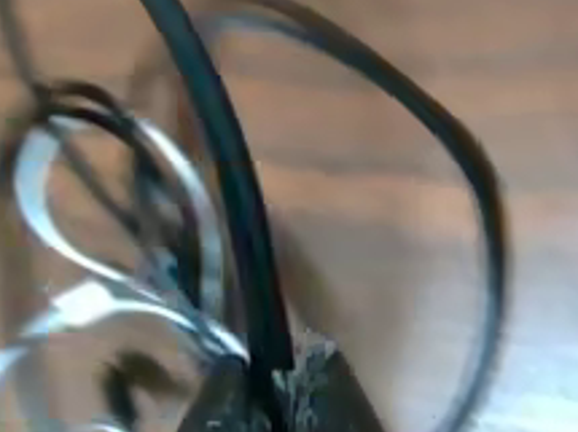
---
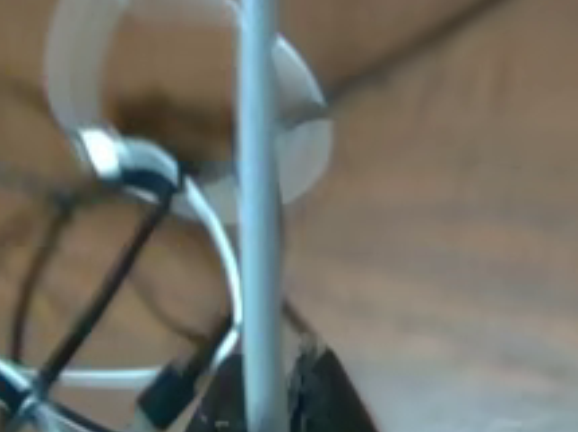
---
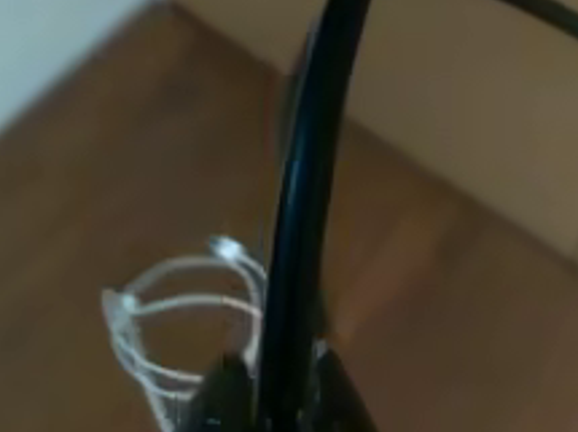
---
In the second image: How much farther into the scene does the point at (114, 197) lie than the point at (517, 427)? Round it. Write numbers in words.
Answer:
Seven centimetres.
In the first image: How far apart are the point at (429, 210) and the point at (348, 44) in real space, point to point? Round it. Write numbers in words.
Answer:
Five centimetres.
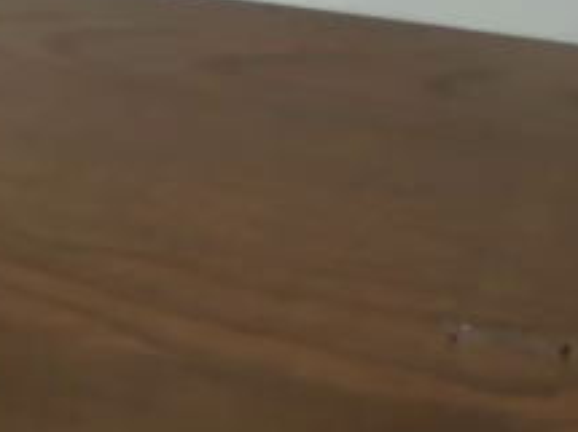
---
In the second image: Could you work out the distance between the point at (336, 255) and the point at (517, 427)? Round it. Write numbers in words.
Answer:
Eight centimetres.
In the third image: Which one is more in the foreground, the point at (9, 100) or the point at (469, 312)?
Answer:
The point at (469, 312).
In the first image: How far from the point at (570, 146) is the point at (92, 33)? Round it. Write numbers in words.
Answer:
Seventeen centimetres.
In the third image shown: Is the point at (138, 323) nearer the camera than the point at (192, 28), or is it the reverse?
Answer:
The point at (138, 323).
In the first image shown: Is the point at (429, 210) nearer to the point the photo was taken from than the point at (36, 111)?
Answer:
Yes.
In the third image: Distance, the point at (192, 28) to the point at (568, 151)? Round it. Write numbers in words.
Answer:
Thirty-six centimetres.
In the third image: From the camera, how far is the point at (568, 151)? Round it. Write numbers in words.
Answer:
Forty-nine centimetres.
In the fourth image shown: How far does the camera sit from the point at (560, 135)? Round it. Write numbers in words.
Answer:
Forty-nine centimetres.
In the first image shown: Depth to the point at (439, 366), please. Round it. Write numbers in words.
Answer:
Twenty-four centimetres.
